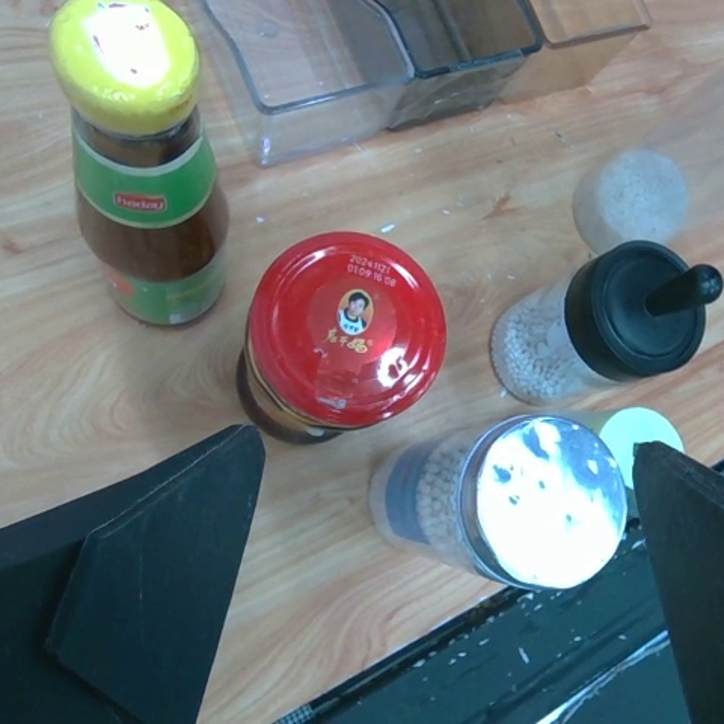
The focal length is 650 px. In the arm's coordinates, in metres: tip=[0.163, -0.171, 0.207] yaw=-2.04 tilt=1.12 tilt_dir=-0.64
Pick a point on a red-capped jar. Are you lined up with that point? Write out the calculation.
Red-capped jar: pixel (344, 335)
Going straight down, the gripper lands at: (316, 483)
Error right in the image ≈ -0.013 m (as if seen from straight overhead; perspective puts the point's pixel right of the landing spot)
Error up in the image ≈ 0.042 m
Image right, in the arm's axes = (cos(yaw), sin(yaw)) = (cos(-2.04), sin(-2.04)) = (-0.452, -0.892)
Image up, in the arm's axes = (-sin(yaw), cos(yaw)) = (0.892, -0.452)
Move = error right × image right + error up × image up = -0.013 × (-0.452, -0.892) + 0.042 × (0.892, -0.452) = (0.043, -0.007) m
New position = tip + move = (0.163, -0.171) + (0.043, -0.007) = (0.206, -0.178) m
Distance to move = √(0.043² + (-0.007)²) = 0.044 m
Lined up (within 0.02 m)? 0.044 ≥ 0.02, so no
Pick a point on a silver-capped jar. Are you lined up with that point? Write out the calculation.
Silver-capped jar: pixel (500, 498)
Going straight down, the gripper lands at: (316, 483)
Error right in the image ≈ 0.036 m
Error up in the image ≈ -0.010 m
Image right, in the arm's axes = (cos(yaw), sin(yaw)) = (cos(-2.04), sin(-2.04)) = (-0.452, -0.892)
Image up, in the arm's axes = (-sin(yaw), cos(yaw)) = (0.892, -0.452)
Move = error right × image right + error up × image up = 0.036 × (-0.452, -0.892) + (-0.010) × (0.892, -0.452) = (-0.025, -0.028) m
New position = tip + move = (0.163, -0.171) + (-0.025, -0.028) = (0.138, -0.199) m
Distance to move = √((-0.025)² + (-0.028)²) = 0.038 m
Lined up (within 0.02 m)? 0.038 ≥ 0.02, so no
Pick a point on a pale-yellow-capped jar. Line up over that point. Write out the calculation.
Pale-yellow-capped jar: pixel (122, 44)
Going straight down, the gripper lands at: (316, 483)
Error right in the image ≈ -0.078 m
Error up in the image ≈ 0.090 m
Image right, in the arm's axes = (cos(yaw), sin(yaw)) = (cos(-2.04), sin(-2.04)) = (-0.452, -0.892)
Image up, in the arm's axes = (-sin(yaw), cos(yaw)) = (0.892, -0.452)
Move = error right × image right + error up × image up = -0.078 × (-0.452, -0.892) + 0.090 × (0.892, -0.452) = (0.116, 0.029) m
New position = tip + move = (0.163, -0.171) + (0.116, 0.029) = (0.279, -0.142) m
Distance to move = √(0.116² + 0.029²) = 0.120 m
Lined up to begin with (within 0.02 m)? 0.120 ≥ 0.02, so no
